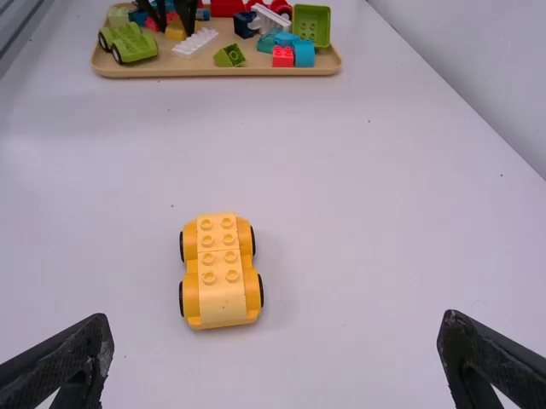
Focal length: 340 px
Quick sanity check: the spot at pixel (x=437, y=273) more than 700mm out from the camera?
no
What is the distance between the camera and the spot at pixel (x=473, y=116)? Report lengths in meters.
about 0.486m
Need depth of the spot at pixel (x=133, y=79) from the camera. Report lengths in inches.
about 18.6in
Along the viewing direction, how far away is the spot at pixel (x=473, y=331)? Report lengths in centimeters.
about 7.8cm
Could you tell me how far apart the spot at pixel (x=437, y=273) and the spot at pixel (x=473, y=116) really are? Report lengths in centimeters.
about 30.5cm
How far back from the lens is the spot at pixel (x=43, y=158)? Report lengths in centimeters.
about 35.3cm
